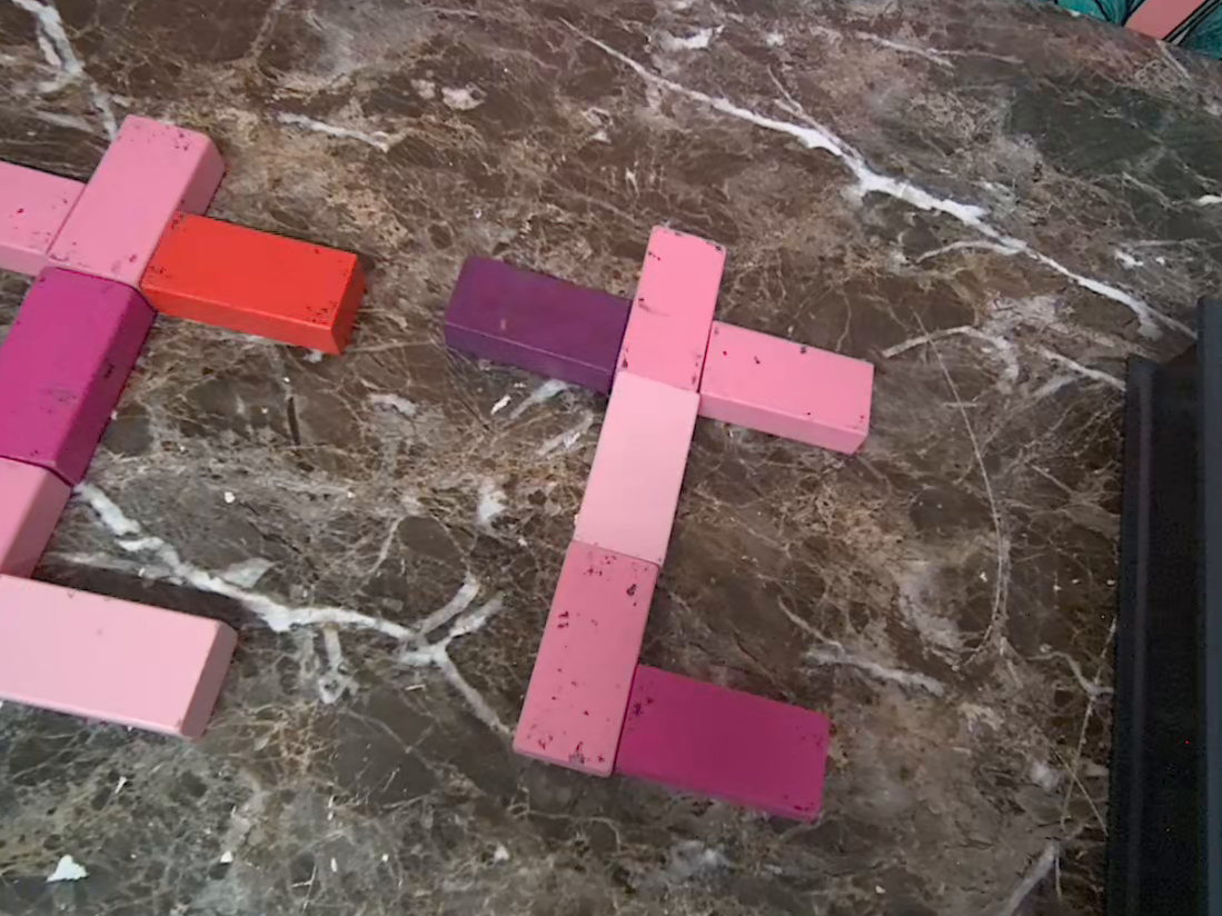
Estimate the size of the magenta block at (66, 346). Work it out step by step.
Real size: about 5.8 cm
Opposite edges: (17, 459), (97, 278)
Size in pixels = sqrt((97 - 17)^2 + (459 - 278)^2) = 198 px
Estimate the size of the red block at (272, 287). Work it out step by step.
Real size: about 6.6 cm
Opposite edges: (152, 257), (357, 308)
Size in pixels = sqrt((357 - 152)^2 + (308 - 257)^2) = 211 px
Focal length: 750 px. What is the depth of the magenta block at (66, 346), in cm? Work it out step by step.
Depth = focal length * real size / size in pixels = 750 * 5.8 / 198 = 22.0 cm
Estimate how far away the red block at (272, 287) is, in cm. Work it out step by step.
Depth = focal length * real size / size in pixels = 750 * 6.6 / 211 = 23.5 cm
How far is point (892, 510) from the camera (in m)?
0.268
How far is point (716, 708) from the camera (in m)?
0.221
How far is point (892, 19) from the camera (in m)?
0.354
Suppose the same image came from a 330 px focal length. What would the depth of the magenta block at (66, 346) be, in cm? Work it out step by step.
Depth = focal length * real size / size in pixels = 330 * 5.8 / 198 = 9.7 cm
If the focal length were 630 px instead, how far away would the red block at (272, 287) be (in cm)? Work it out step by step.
Depth = focal length * real size / size in pixels = 630 * 6.6 / 211 = 19.7 cm
